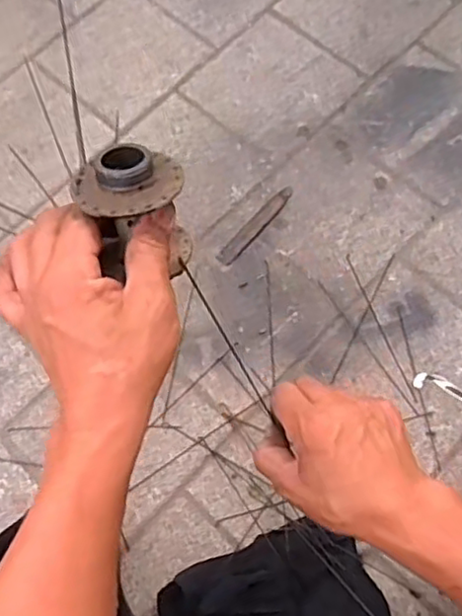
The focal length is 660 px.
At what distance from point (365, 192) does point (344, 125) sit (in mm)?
134

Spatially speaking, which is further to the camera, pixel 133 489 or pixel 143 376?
pixel 133 489

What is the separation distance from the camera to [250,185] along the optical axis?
1.12 meters

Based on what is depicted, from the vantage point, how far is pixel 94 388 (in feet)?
1.21

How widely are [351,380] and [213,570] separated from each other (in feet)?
1.13

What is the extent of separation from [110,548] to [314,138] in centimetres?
92.7

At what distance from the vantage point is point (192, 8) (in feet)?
4.13

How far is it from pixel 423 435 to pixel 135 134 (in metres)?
0.68

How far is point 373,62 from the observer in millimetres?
1206

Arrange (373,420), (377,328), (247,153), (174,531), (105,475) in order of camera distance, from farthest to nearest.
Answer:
(247,153) > (377,328) > (174,531) > (373,420) > (105,475)

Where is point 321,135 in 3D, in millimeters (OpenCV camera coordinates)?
(156, -299, 1166)

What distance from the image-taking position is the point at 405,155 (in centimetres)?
114.8

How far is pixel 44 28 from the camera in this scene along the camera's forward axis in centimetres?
123.5

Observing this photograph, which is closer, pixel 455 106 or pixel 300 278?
pixel 300 278

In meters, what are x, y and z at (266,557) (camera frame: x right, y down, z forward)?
(0.045, 0.322, 0.858)

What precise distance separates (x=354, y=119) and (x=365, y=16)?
0.744ft

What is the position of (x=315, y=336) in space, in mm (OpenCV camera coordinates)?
(129, 44, 1029)

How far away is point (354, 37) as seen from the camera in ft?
4.03

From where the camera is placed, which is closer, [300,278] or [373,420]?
[373,420]

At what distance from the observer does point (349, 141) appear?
115.8cm

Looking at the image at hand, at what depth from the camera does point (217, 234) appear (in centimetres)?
109.0

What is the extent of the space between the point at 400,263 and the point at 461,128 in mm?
281

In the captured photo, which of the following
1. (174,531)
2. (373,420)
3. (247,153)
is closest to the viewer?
(373,420)
